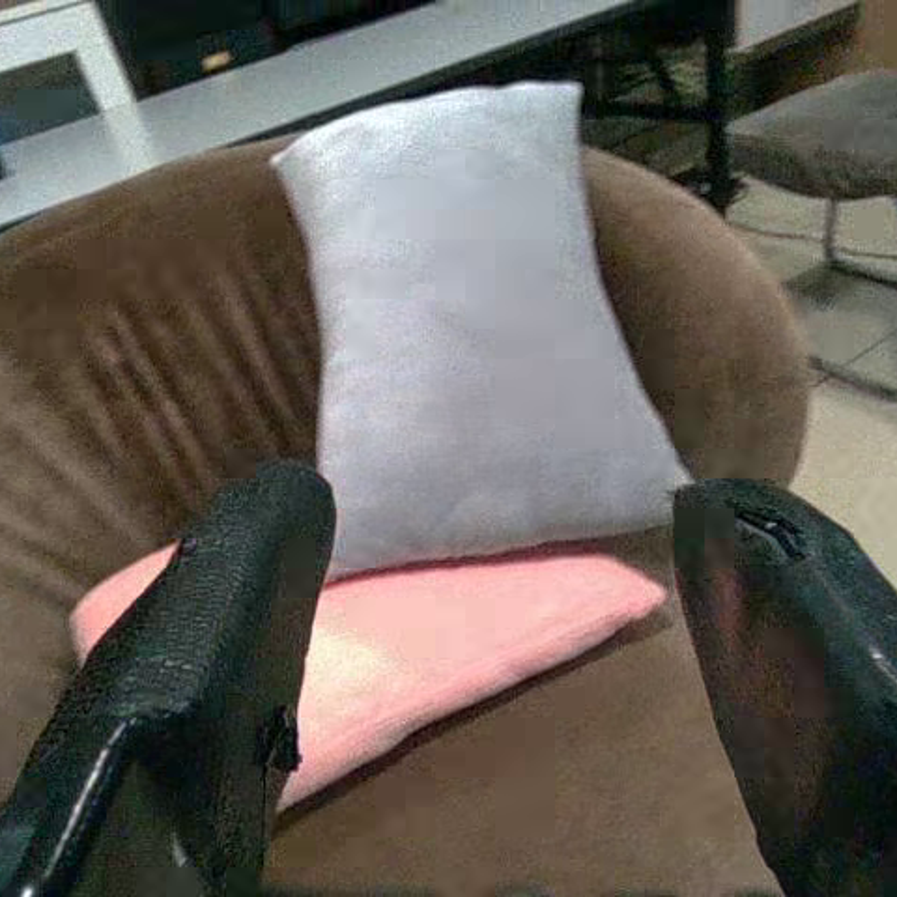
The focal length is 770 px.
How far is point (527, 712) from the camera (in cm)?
55.2
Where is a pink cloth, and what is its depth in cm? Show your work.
Pixel: (412, 645)
Opposite edges: (405, 570), (474, 701)
Span in pixels = sqrt((474 - 405)^2 + (701 - 570)^2) = 148 px
Real span: about 10.0 cm
Distance from the camera = focal length * real span / span in pixels = 770 * 10.0 / 148 = 52.0 cm
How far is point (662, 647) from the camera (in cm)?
58.4
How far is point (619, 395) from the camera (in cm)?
54.3
